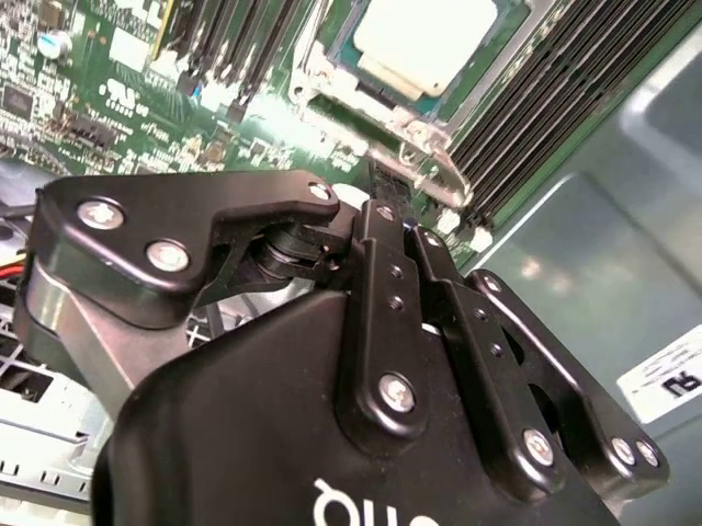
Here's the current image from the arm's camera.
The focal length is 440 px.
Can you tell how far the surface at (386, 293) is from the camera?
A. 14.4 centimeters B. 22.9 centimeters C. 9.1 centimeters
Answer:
C
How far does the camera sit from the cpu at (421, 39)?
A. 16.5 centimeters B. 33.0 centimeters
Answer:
A
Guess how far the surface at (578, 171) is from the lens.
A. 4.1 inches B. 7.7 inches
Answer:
B
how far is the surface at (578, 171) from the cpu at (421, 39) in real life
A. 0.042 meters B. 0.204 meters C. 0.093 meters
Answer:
C
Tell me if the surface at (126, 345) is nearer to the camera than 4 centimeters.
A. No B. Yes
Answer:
A
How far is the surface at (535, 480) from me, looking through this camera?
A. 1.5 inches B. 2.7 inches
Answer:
B
